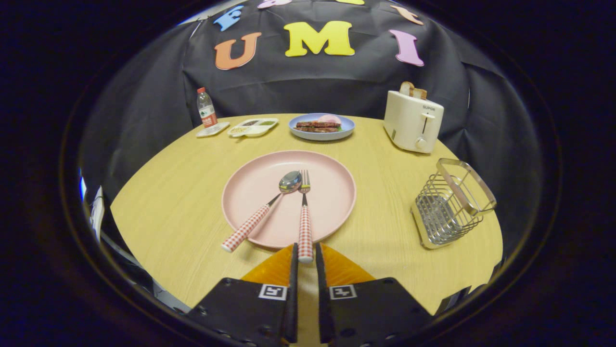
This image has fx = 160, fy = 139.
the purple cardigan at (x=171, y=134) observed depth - no purple cardigan in this image
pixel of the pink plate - (x=332, y=193)
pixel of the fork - (x=305, y=226)
